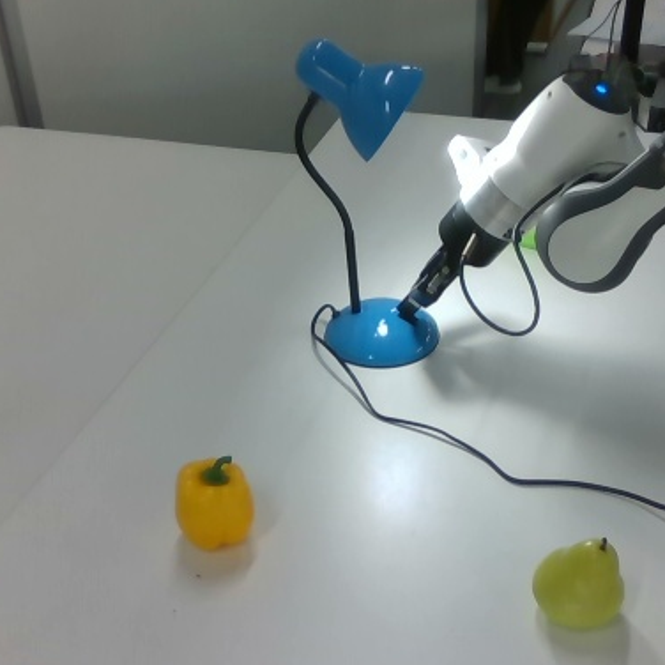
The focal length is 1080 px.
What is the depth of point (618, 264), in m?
1.01
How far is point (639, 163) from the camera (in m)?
0.97
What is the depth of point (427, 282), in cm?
119.4
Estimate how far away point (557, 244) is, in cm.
101.7
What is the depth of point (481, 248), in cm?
116.5
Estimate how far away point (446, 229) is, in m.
1.18
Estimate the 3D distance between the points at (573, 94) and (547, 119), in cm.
3.4
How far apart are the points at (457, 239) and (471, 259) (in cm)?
2.7
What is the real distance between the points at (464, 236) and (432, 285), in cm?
6.7
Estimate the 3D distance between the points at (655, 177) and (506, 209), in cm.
18.9
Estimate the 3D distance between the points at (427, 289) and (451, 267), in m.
0.04
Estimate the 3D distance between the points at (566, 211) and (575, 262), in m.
0.05
